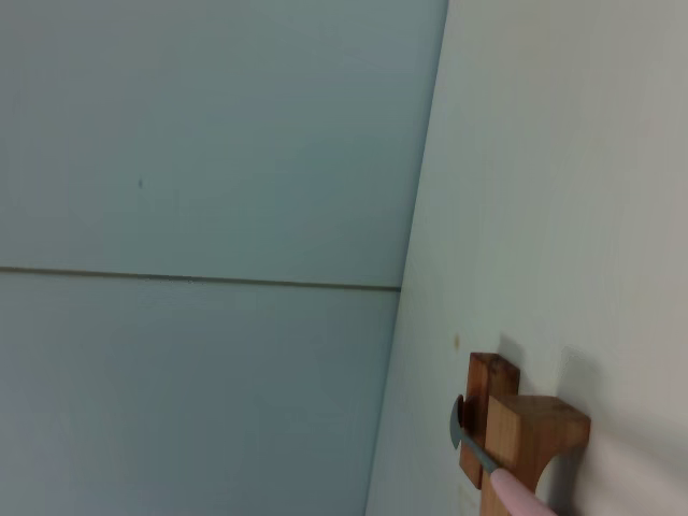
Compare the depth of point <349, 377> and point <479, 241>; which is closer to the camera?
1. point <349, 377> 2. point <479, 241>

2

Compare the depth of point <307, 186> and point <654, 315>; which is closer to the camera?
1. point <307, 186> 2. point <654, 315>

2

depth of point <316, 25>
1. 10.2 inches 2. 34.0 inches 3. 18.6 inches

3

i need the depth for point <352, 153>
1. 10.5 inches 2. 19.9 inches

2

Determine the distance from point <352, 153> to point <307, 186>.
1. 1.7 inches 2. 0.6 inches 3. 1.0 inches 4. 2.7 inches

1

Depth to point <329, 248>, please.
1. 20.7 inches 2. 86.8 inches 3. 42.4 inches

1

